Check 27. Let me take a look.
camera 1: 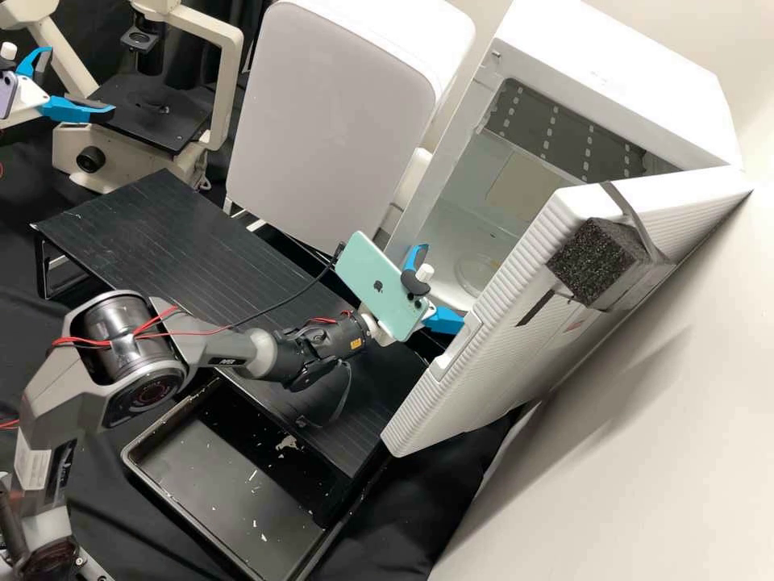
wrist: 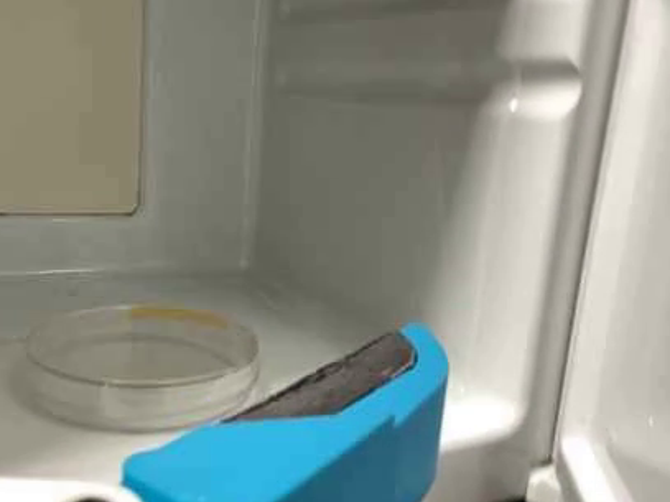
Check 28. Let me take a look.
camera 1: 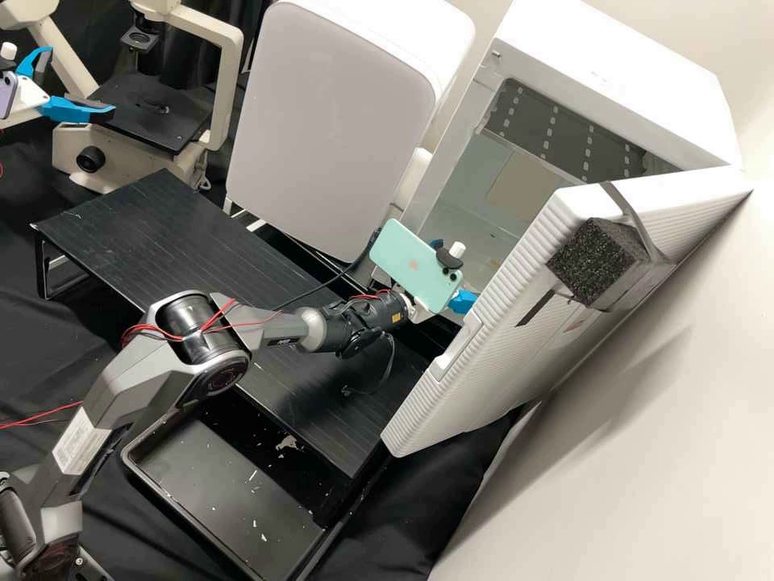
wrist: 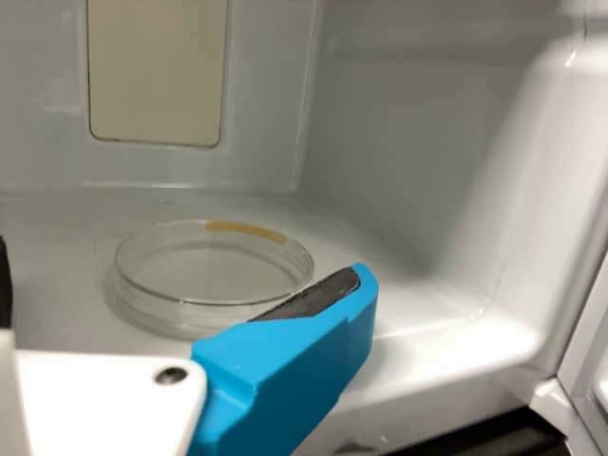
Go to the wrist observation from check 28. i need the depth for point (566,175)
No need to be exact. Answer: 18 centimeters.
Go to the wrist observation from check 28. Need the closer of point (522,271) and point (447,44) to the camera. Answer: Point (522,271).
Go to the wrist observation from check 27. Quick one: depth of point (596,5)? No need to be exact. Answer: 26 centimeters.
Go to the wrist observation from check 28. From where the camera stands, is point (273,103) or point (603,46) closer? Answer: Point (603,46).
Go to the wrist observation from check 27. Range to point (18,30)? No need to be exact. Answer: 39 centimeters.
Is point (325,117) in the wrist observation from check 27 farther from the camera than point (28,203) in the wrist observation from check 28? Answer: Yes.
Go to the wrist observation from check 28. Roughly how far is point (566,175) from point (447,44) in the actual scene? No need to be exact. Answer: 10 centimeters.
